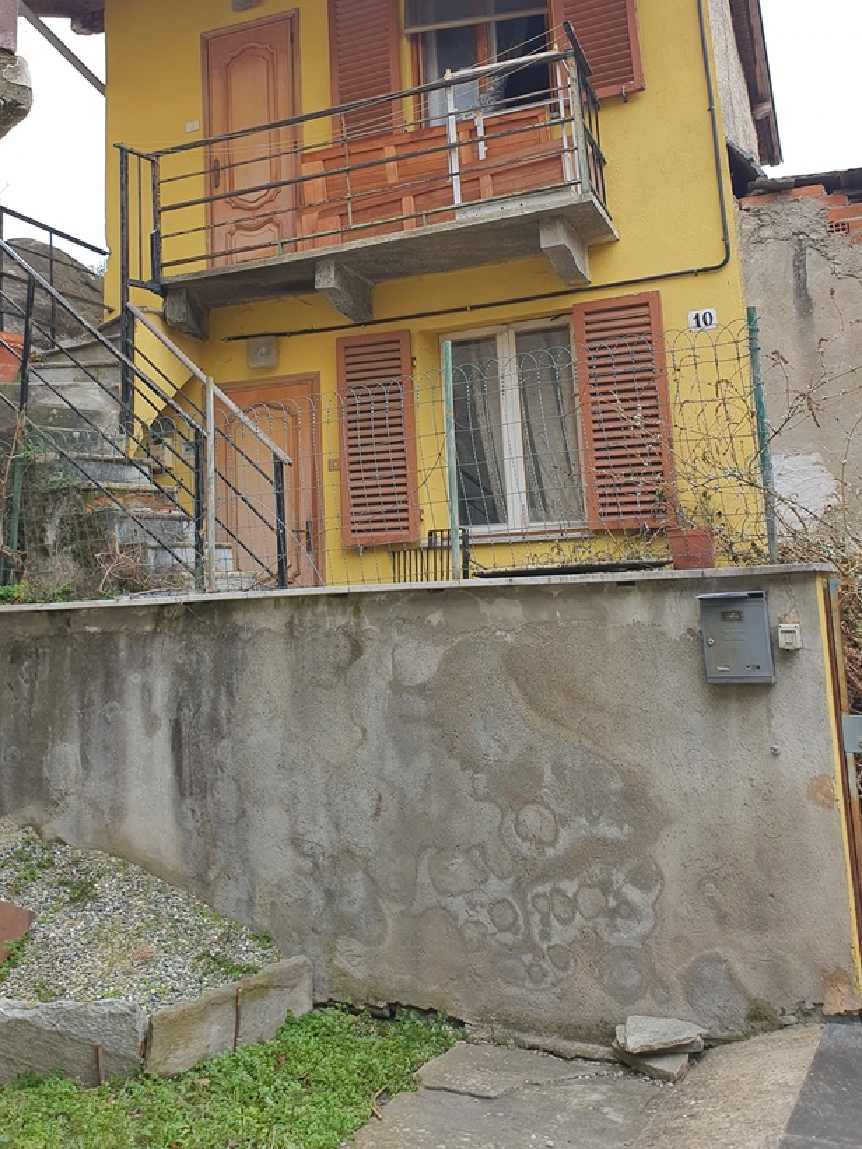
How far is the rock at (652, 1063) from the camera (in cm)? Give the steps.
Edge pixels: (614, 1055), (692, 1064)
True size ≈ 28.8 cm
Size in the image = √((692 - 614)² + (1064 - 1055)²) = 79 px
Focal length ≈ 1080 px
Depth = focal length × true size / size in the image = 1080 × 28.8 / 79 = 393.7 cm
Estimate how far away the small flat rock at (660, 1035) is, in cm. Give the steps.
Edge pixels: (615, 1035), (706, 1035)
True size ≈ 33.4 cm
Size in the image = 706 - 615 = 91 px
Depth = focal length × true size / size in the image = 1080 × 33.4 / 91 = 396.4 cm
